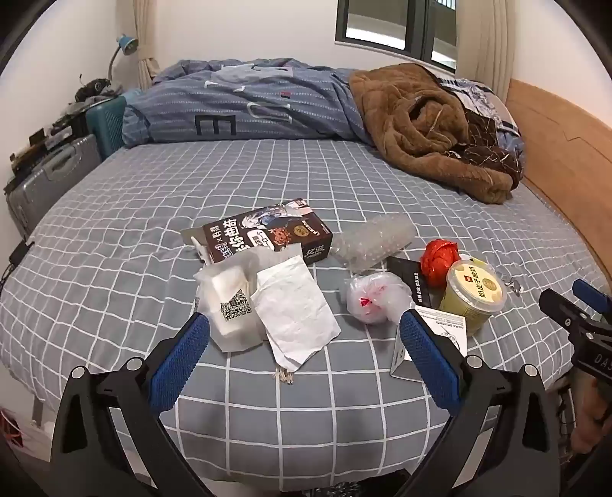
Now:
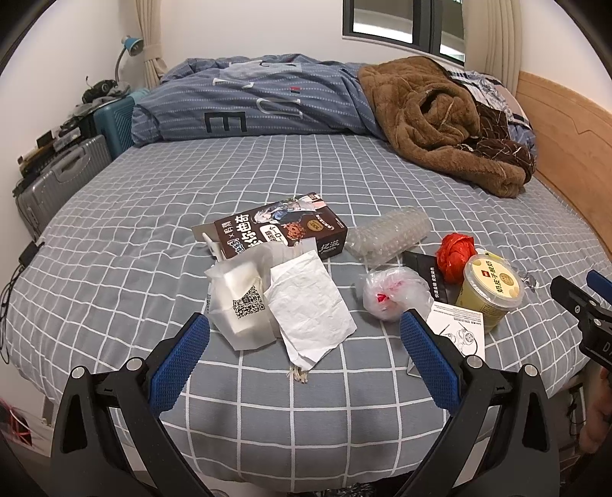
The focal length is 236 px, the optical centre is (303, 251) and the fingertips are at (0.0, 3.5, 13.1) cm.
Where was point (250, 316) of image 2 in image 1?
[237, 318]
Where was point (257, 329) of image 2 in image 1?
[244, 331]
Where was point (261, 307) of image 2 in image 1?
[248, 310]
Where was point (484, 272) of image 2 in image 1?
[467, 278]
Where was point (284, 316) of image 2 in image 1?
[270, 319]
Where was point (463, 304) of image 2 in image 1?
[445, 309]
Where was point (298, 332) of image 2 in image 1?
[284, 335]
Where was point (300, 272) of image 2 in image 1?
[286, 277]
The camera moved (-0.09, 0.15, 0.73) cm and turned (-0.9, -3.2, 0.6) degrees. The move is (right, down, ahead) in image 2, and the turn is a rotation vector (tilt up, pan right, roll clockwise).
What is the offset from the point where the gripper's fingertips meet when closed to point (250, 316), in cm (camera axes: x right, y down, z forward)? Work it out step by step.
Match in image 1: (237, 318)
Lens distortion: small
With the camera's turn undone = (237, 318) rotated by (0.9, 3.2, -0.6) degrees = (252, 314)
Parallax in x = 252 - 250 = 2 px, too small to triangulate
Depth ≈ 20.2 cm
Right of the camera ≈ -4.8 cm
Down from the camera ≈ 5.8 cm
From the fingertips = (right, down, depth) - fingertips = (-4.8, 5.8, 20.2) - (0.0, 3.5, 13.1) = (-4.8, 2.3, 7.1) cm
Between the fingers? no
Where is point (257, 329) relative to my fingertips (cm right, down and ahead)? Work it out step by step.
Match in image 1: (244, 331)
Lens distortion: small
With the camera's turn undone = (244, 331) rotated by (0.9, 3.2, -0.6) degrees = (259, 326)
Parallax in y = 326 - 329 = -3 px, too small to triangulate
Depth ≈ 20.3 cm
Right of the camera ≈ -4.2 cm
Down from the camera ≈ 7.1 cm
From the fingertips = (right, down, depth) - fingertips = (-4.2, 7.1, 20.3) - (0.0, 3.5, 13.1) = (-4.2, 3.6, 7.2) cm
Between the fingers? no
